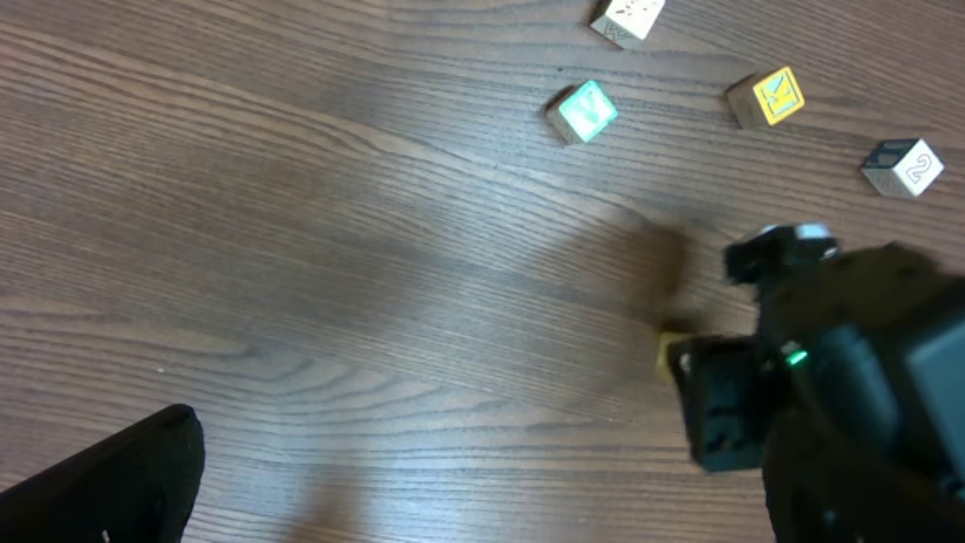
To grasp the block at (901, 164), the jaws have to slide right.
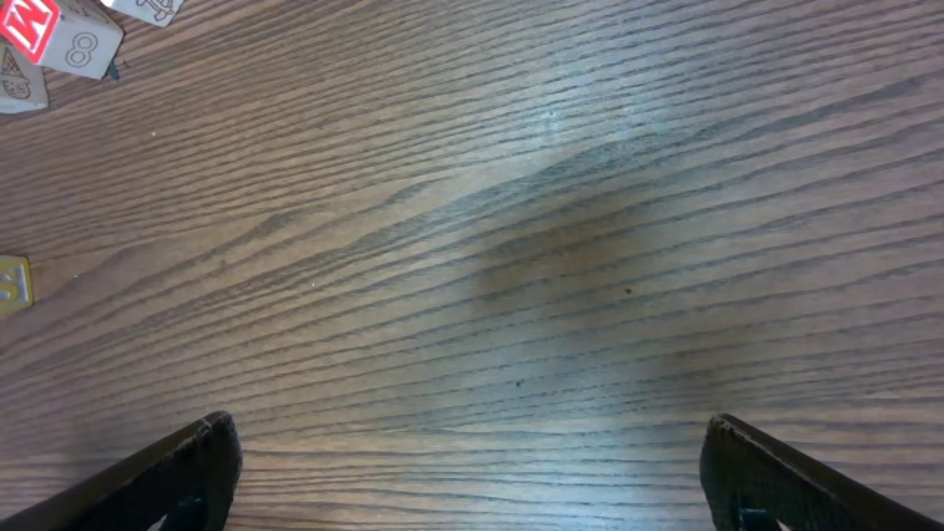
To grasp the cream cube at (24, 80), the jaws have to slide left.
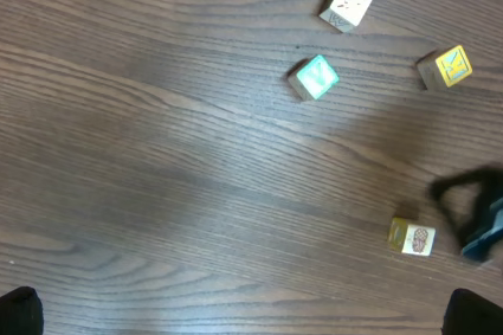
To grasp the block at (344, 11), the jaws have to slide right.
